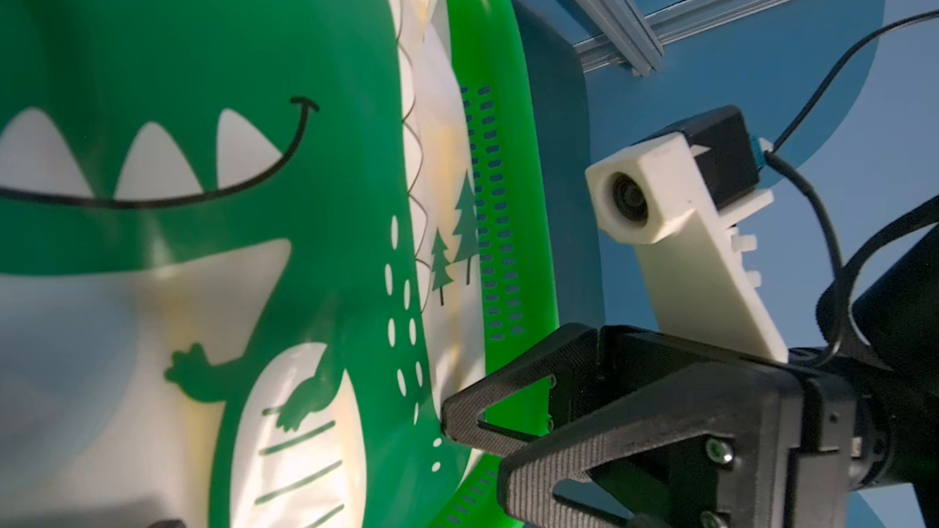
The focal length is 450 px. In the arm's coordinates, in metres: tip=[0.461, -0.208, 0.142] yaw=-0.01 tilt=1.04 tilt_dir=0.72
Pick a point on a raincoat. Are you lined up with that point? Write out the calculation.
Raincoat: at (126, 45)
Where the gripper would land, going straight down: (296, 467)
Offset right in the picture ≈ -0.051 m
Offset up in the picture ≈ 0.085 m
Picture right, in the arm's axes = (cos(yaw), sin(yaw)) = (cos(-0.01), sin(-0.01)) = (1.000, -0.010)
Picture up, in the arm's axes = (-sin(yaw), cos(yaw)) = (0.010, 1.000)
Move = offset right · picture right + offset up · picture up = -0.051 · (1.000, -0.010) + 0.085 · (0.010, 1.000) = (-0.050, 0.086) m
New position = tip + move = (0.461, -0.208) + (-0.050, 0.086) = (0.411, -0.122) m
Length of the move = √((-0.050)² + 0.086²) = 0.099 m
Lined up (within 0.02 m)? 0.099 ≥ 0.02, so no
